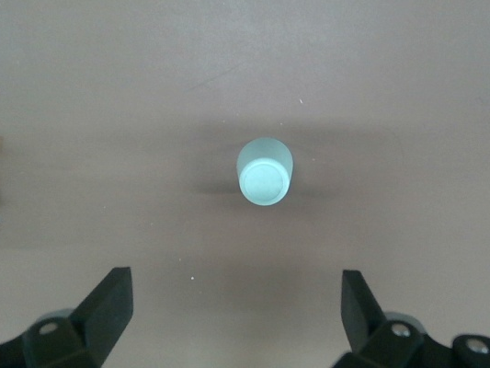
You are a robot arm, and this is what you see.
- How far is the light blue cup from the tool's pointing line, up or down, in the wrist camera image? Report lengths in inches.
= up by 0.7
- How much lateral travel brings the tool tip in line with the light blue cup? Report lengths in inches.
= right by 0.6
- How far ahead of the fingertips is the light blue cup, measured along the gripper's pointing direction? Report lengths in inches. Digits only.
= 9.4
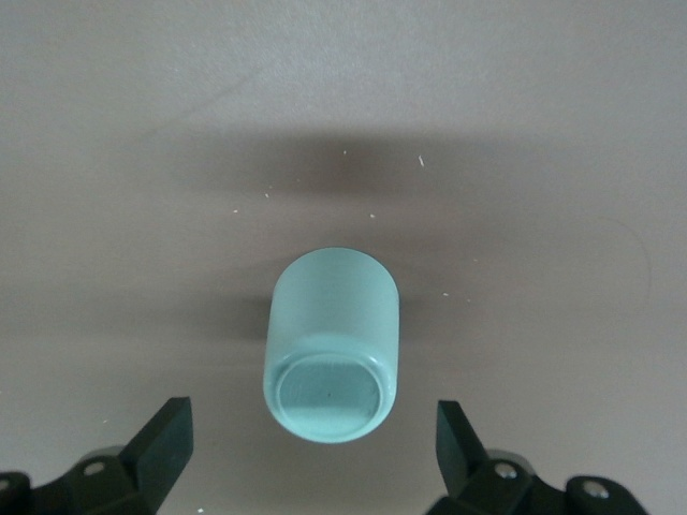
- How far is the light blue cup from the tool's pointing line, up or down, in the wrist camera image? Report lengths in inches.
= up by 1.1
- How much lateral travel brings the tool tip in line with the light blue cup? Report lengths in inches.
= right by 0.2
- How far ahead of the fingertips is the light blue cup, measured along the gripper's pointing direction? Report lengths in inches. Digits only.
= 0.3
